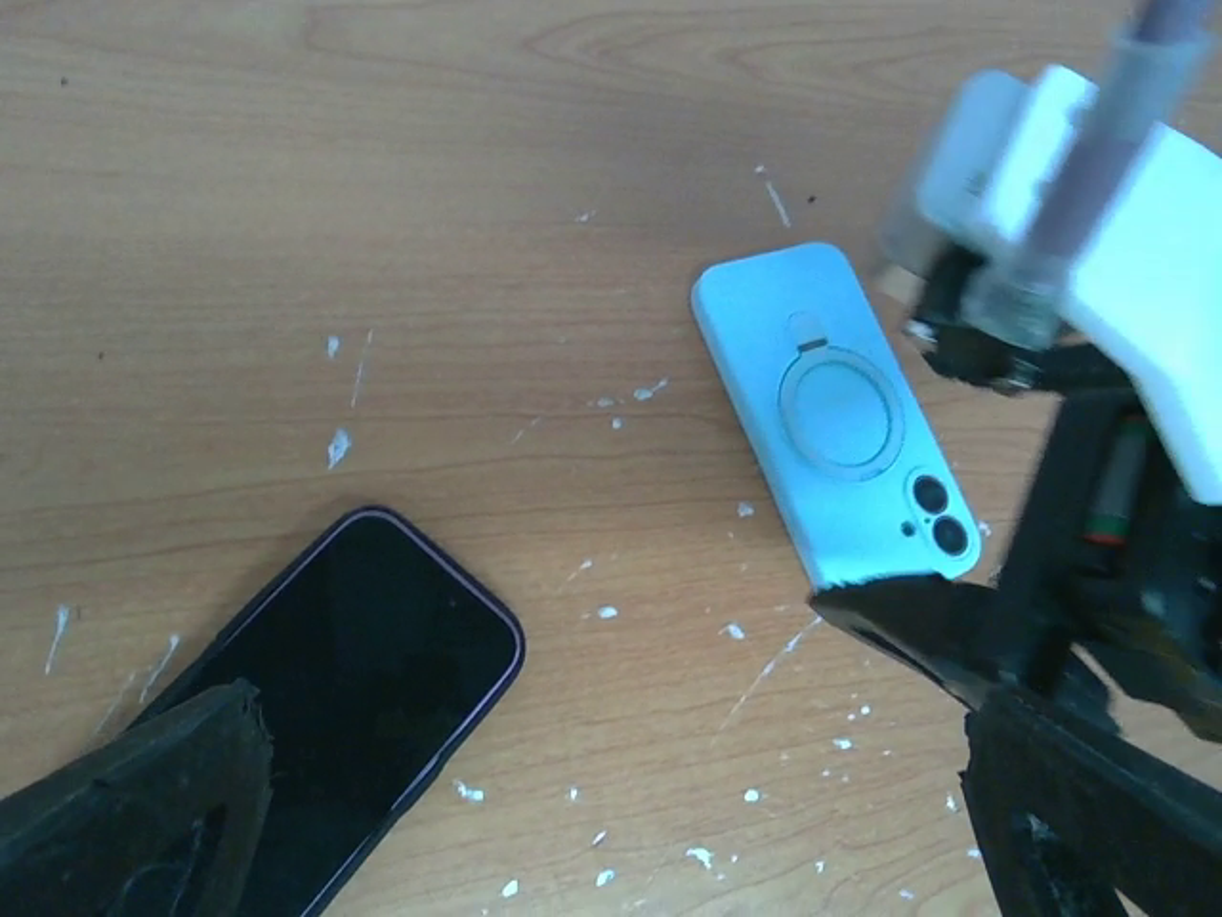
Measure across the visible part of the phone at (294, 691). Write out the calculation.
Actual size ~ 7.6 cm
Edges: (223, 630), (417, 798)
Size in the image = sqrt((417 - 223)**2 + (798 - 630)**2) = 257 px
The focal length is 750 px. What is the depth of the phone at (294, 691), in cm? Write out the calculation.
Depth = focal length * actual size / size in the image = 750 * 7.6 / 257 = 22.2 cm
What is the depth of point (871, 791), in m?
0.268
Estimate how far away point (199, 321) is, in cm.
25.6
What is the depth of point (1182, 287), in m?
0.123
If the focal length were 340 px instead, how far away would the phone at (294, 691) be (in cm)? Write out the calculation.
Depth = focal length * actual size / size in the image = 340 * 7.6 / 257 = 10.1 cm
